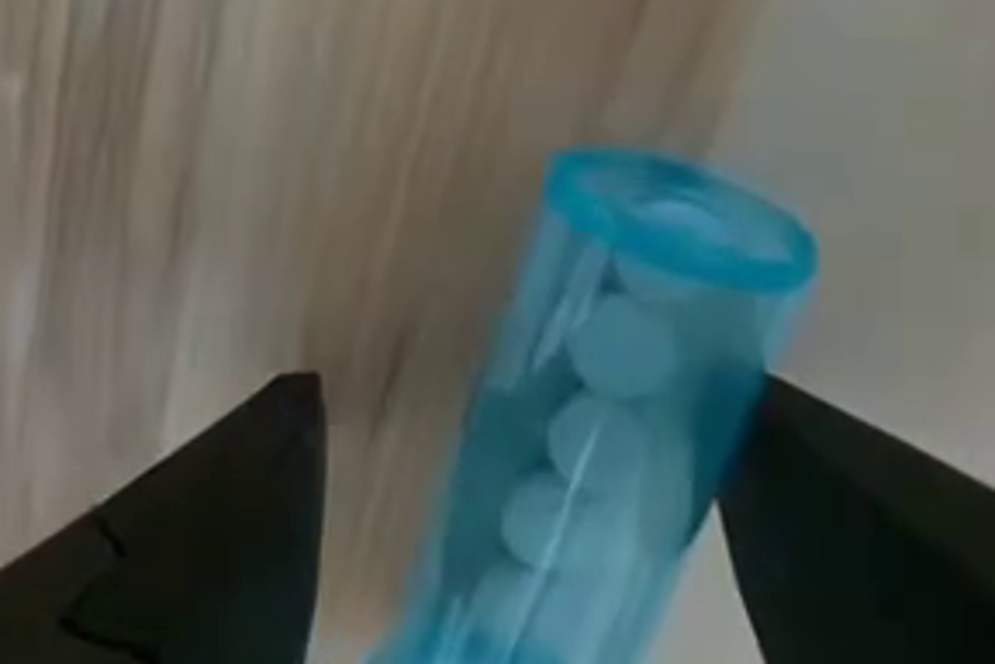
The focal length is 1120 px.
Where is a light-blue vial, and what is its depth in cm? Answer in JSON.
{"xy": [668, 268], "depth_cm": 8.6}
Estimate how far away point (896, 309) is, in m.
0.101
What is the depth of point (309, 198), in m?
0.101
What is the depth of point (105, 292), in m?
0.107
